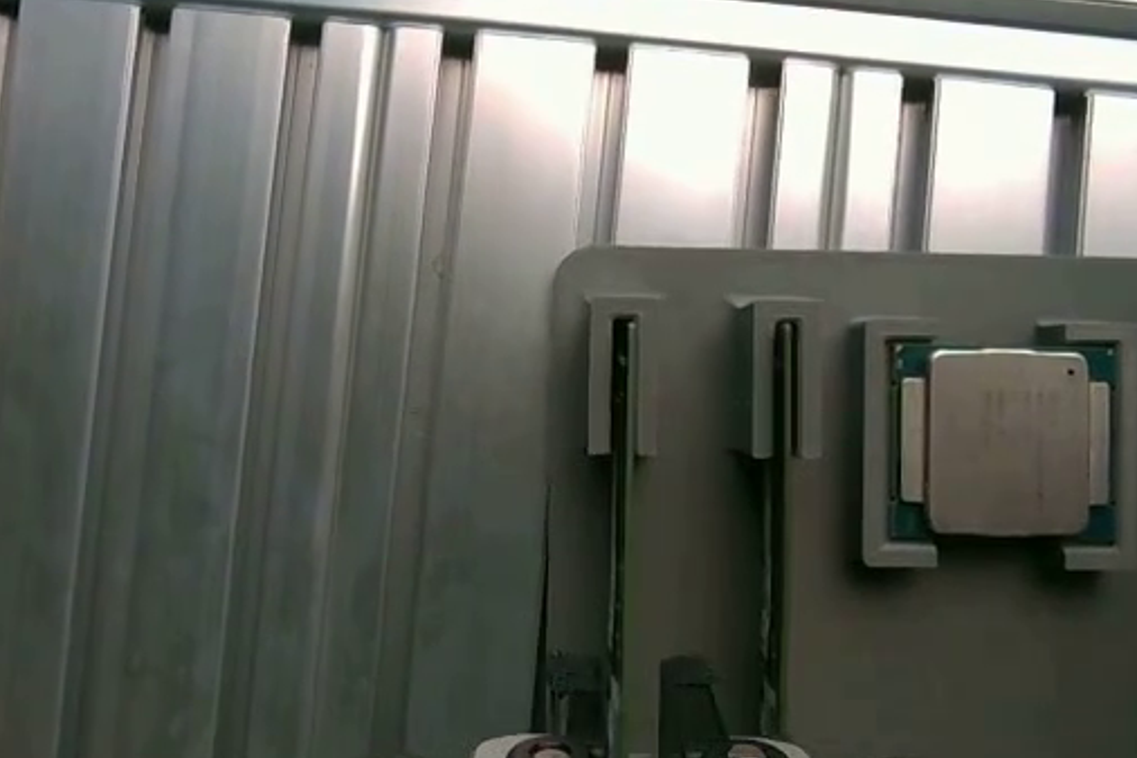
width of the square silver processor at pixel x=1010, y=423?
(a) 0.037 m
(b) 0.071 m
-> a
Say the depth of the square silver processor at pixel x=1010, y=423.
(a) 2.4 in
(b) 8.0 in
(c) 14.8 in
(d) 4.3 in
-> b
